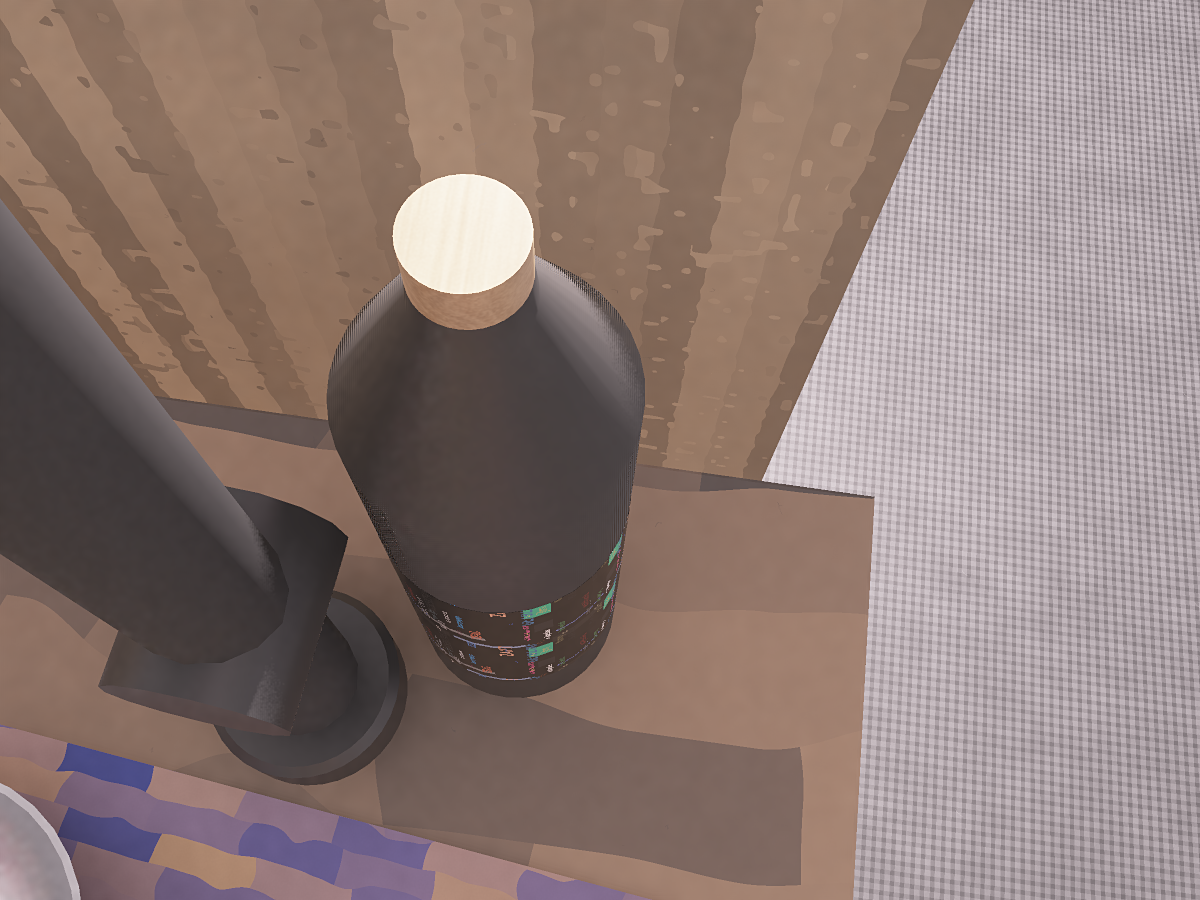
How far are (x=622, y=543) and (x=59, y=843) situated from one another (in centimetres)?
25.7

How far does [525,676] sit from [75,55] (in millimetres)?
469

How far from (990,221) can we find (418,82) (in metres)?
1.281

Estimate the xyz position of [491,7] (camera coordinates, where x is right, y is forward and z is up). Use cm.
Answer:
(-5.5, 59.3, 22.6)

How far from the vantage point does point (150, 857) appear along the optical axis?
489mm

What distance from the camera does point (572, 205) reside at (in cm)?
74.6

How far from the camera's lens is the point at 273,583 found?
13.66 inches

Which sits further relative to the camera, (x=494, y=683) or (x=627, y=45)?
(x=627, y=45)

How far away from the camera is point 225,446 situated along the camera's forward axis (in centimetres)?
56.1

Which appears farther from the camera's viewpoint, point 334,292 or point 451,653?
point 334,292

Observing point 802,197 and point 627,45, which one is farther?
point 802,197

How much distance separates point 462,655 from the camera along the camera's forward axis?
455 mm

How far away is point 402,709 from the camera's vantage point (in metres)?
0.507

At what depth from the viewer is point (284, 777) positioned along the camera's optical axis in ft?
1.557

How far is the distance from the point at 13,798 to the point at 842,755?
34.5 centimetres

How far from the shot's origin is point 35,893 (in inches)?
18.67

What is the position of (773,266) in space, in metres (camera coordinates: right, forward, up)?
(0.117, 0.780, 0.123)
